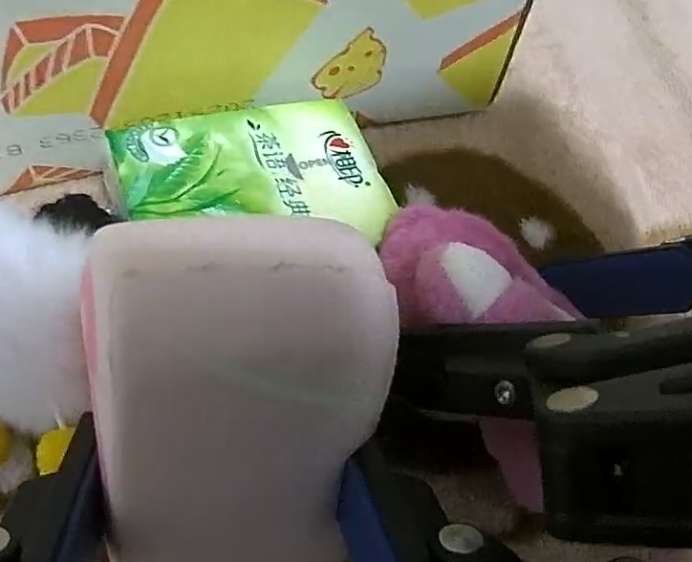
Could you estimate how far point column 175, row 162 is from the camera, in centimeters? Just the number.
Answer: 14.5
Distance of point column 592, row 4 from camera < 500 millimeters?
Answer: Yep
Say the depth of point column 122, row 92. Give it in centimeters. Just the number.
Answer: 15.1
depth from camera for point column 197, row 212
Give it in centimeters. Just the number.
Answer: 13.9
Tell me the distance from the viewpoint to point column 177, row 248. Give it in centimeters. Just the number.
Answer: 8.6
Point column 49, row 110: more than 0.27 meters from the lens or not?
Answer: Nope
